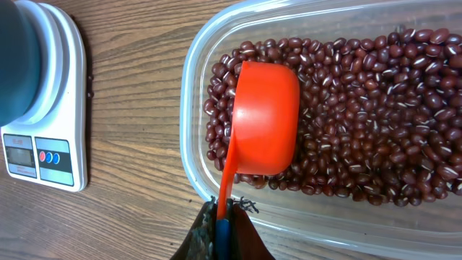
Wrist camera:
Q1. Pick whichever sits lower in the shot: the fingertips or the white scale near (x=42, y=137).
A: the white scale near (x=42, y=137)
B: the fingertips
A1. B

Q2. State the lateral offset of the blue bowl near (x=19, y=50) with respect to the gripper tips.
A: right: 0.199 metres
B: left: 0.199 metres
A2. B

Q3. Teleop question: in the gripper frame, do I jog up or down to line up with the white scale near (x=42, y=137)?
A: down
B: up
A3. A

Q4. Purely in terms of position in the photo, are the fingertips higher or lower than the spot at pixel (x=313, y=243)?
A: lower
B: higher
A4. B

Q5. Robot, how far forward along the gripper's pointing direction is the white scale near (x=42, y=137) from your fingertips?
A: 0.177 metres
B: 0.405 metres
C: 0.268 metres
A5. A

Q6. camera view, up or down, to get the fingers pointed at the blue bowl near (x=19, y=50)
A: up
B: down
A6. A

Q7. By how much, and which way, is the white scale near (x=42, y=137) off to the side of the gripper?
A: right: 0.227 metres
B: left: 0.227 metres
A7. B

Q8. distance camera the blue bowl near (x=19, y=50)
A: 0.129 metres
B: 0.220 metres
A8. B

